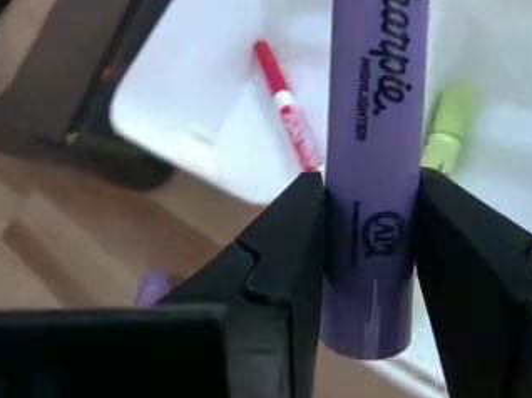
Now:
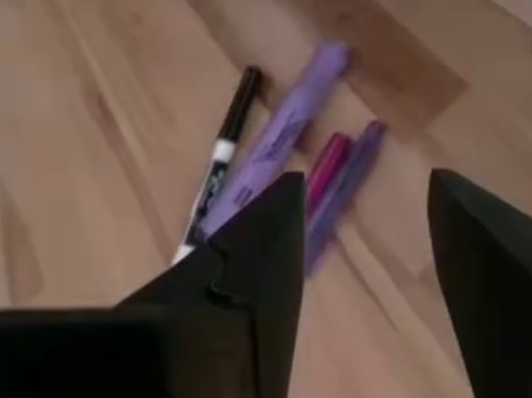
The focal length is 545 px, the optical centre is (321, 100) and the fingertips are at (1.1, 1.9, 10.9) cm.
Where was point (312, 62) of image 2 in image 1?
[139, 293]
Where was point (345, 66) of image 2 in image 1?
[168, 290]
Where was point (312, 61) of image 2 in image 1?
[139, 292]
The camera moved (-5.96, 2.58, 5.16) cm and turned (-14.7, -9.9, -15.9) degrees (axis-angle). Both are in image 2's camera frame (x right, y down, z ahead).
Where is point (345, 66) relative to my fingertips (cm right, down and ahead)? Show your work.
Match in image 1: (168, 290)
Lens distortion: small
With the camera's turn undone = (168, 290) rotated by (14.7, 9.9, 15.9) degrees = (246, 108)
Disparity in x = 246 - 345 = -99 px
Pixels from centre = 246 - 321 = -75 px
Depth = (focal length × move right - pixels from centre × move ahead) / disparity = (545 × (-5.96) - (-75) × 5.16) / (-99) = (-3248.2 - (-387)) / (-99) = -2861.2 / (-99) = 28.9 cm
Right of the camera = (x - centre x) × depth / focal length = (345 - 321) × 28.9 / 545 = 1.3 cm
Down from the camera = (y - centre y) × depth / focal length = (66 - 100) × 28.9 / 545 = -1.8 cm
From the fingertips = (right, down, depth) - fingertips = (1.3, -1.8, 28.9) - (1.1, 1.9, 10.9) = (0.2, -3.7, 18.0) cm
Between the fingers? no
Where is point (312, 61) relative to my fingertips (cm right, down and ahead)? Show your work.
Match in image 1: (139, 292)
Lens distortion: small
With the camera's turn undone = (139, 292) rotated by (14.7, 9.9, 15.9) degrees = (221, 102)
Disparity in x = 221 - 312 = -91 px
Pixels from centre = 221 - 321 = -100 px
Depth = (focal length × move right - pixels from centre × move ahead) / disparity = (545 × (-5.96) - (-100) × 5.16) / (-91) = (-3248.2 - (-516)) / (-91) = -2732.2 / (-91) = 30.0 cm
Right of the camera = (x - centre x) × depth / focal length = (312 - 321) × 30.0 / 545 = -0.5 cm
Down from the camera = (y - centre y) × depth / focal length = (61 - 100) × 30.0 / 545 = -2.1 cm
From the fingertips = (right, down, depth) - fingertips = (-0.5, -2.1, 30.0) - (1.1, 1.9, 10.9) = (-1.6, -4.0, 19.1) cm
Between the fingers? no
